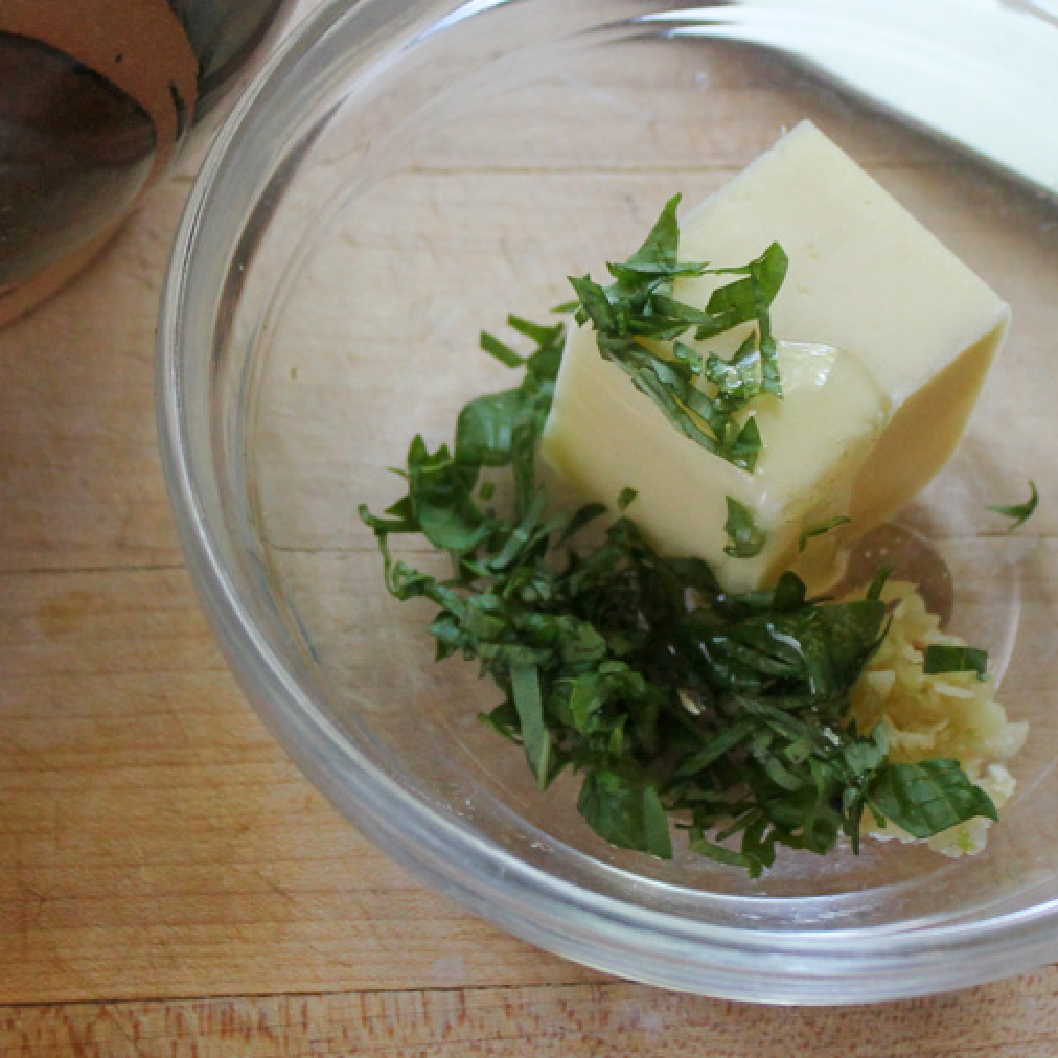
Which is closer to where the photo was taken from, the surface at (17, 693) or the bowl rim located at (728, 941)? bowl rim located at (728, 941)
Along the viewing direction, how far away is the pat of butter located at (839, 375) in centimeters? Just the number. 22.2
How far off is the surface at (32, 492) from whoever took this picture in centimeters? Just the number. 25.1
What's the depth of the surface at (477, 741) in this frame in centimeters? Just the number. 24.2
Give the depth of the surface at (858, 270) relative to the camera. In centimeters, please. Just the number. 22.6
